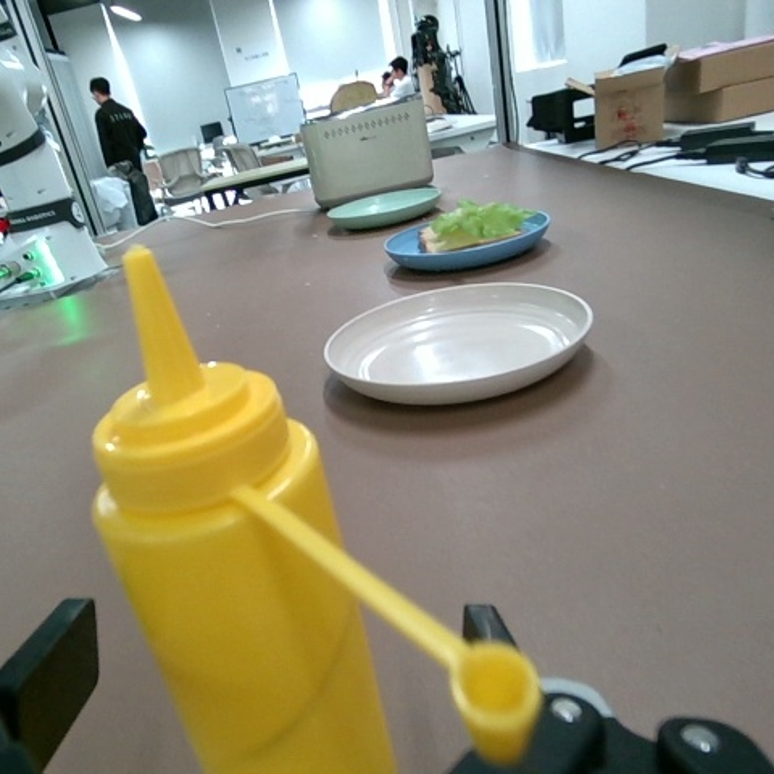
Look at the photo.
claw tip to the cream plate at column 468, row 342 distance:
36 centimeters.
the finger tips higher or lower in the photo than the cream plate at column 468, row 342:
Lower.
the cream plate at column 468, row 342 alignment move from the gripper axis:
Right by 13 centimeters, up by 6 centimeters.
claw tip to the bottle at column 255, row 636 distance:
5 centimeters.
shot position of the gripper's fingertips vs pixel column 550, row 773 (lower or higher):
Higher.
